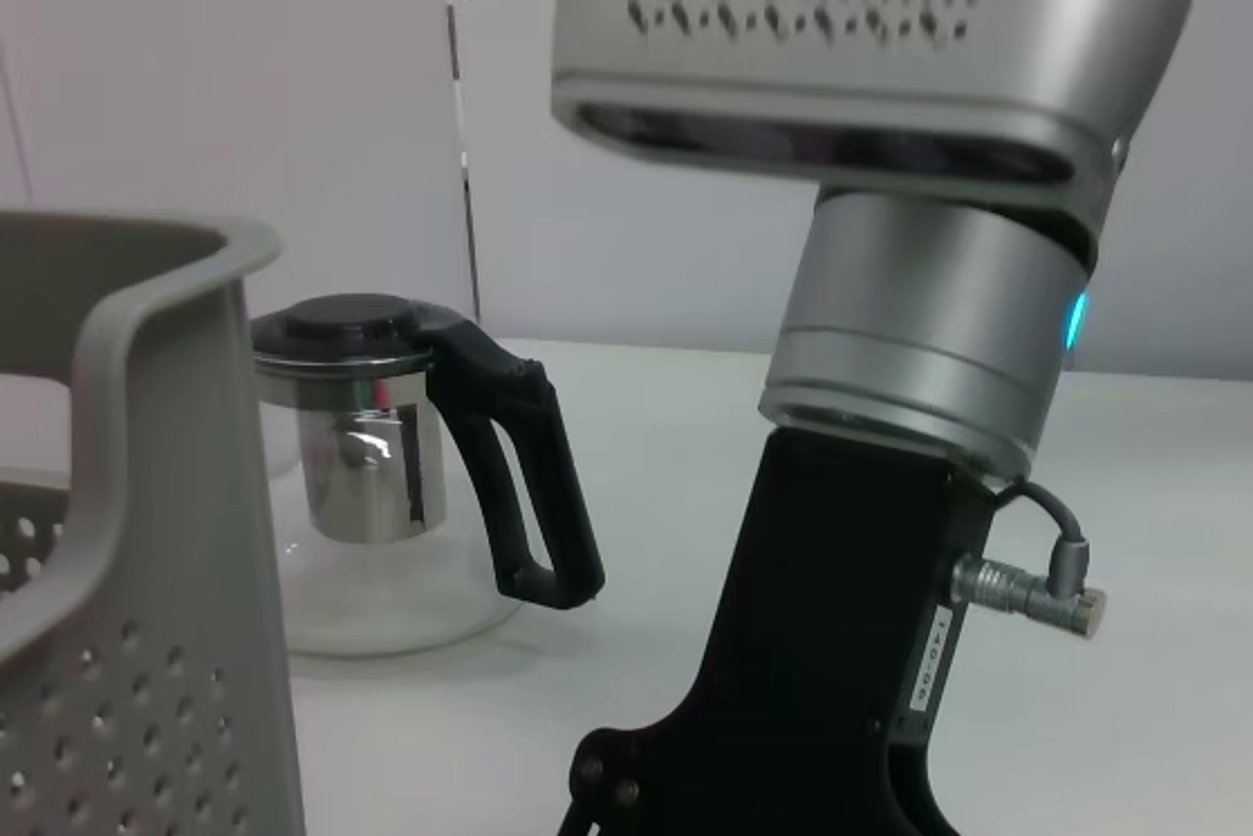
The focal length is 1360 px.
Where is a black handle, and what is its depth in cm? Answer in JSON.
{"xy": [480, 386], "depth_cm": 46.7}
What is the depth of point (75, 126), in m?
0.796
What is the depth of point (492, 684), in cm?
48.8
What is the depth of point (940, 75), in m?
0.187
